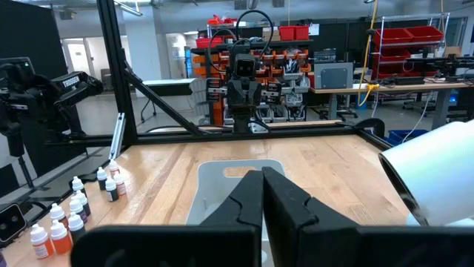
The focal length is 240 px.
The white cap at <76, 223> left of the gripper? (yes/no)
Yes
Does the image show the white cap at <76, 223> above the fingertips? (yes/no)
No
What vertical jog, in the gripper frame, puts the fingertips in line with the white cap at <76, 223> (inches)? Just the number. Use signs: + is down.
7.3
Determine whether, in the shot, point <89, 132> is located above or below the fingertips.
Above
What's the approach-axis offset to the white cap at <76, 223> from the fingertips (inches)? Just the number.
7.3
